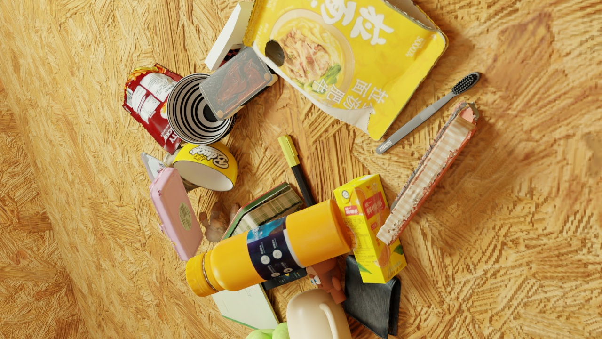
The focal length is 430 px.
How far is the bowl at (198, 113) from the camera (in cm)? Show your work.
Opposite edges: (179, 80), (217, 141)
Actual size across the line of sight: about 12.6 cm
Apparent size = sqrt((217 - 179)^2 + (141 - 80)^2) = 72 px
Distance from the camera = focal length * actual size / apparent size = 430 * 12.6 / 72 = 75.2 cm
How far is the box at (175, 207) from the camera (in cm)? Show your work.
Opposite edges: (147, 154), (186, 261)
Actual size across the line of sight: about 21.9 cm
Apparent size = sqrt((186 - 147)^2 + (261 - 154)^2) = 114 px
Distance from the camera = focal length * actual size / apparent size = 430 * 21.9 / 114 = 82.6 cm
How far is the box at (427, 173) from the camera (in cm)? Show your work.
Opposite edges: (474, 103), (385, 243)
Actual size across the line of sight: about 18.6 cm
Apparent size = sqrt((474 - 385)^2 + (243 - 103)^2) = 166 px
Distance from the camera = focal length * actual size / apparent size = 430 * 18.6 / 166 = 48.2 cm
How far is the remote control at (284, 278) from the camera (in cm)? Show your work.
Opposite edges: (262, 286), (306, 271)
Actual size across the line of sight: about 8.7 cm
Apparent size = sqrt((306 - 262)^2 + (286 - 271)^2) = 46 px
Distance from the camera = focal length * actual size / apparent size = 430 * 8.7 / 46 = 81.3 cm
